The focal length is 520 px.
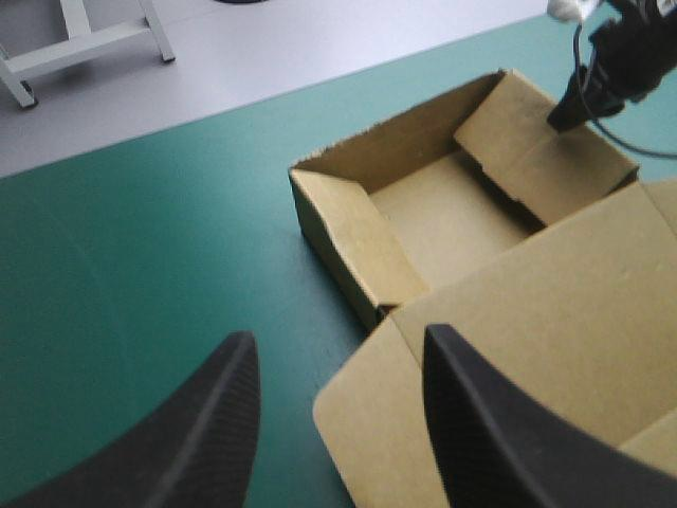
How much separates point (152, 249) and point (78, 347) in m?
0.131

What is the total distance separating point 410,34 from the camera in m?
2.093

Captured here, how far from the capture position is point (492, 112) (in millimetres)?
585

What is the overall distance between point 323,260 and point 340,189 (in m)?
0.085

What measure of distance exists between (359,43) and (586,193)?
5.647 ft

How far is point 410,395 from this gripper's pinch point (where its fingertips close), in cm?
25.4

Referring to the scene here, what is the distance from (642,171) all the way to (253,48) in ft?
5.724

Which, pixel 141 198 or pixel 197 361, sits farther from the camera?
pixel 141 198

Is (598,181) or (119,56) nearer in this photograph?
(598,181)

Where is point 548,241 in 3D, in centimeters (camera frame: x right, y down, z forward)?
(16.4, 1.0, 40.4)

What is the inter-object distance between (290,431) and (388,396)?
0.158 metres

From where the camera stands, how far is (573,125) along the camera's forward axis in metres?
0.510

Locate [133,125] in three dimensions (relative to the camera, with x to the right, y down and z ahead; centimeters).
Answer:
(-70.9, -36.4, 185.8)

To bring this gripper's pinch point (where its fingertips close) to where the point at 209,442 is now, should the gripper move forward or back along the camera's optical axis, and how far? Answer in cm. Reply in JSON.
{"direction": "back", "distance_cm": 3.9}

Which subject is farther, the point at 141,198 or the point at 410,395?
the point at 141,198

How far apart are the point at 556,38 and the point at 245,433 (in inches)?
32.03

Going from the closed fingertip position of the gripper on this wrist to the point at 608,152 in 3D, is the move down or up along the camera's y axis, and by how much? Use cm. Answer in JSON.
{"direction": "up", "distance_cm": 10.3}

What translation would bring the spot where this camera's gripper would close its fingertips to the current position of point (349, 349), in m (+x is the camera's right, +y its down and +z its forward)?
(0.013, 0.089, 0.400)

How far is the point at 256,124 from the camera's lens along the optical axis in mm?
727

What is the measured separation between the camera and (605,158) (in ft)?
1.638

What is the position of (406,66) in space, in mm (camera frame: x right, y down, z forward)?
(105, -238, 769)

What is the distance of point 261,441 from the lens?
18.78 inches

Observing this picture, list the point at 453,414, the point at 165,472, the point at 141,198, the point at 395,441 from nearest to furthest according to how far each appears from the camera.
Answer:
the point at 165,472 < the point at 453,414 < the point at 395,441 < the point at 141,198

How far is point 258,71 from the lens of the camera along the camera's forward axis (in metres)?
1.994

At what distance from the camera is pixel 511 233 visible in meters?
0.581

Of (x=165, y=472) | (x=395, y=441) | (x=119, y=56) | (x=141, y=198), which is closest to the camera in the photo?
(x=165, y=472)

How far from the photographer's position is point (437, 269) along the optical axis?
1.849 feet
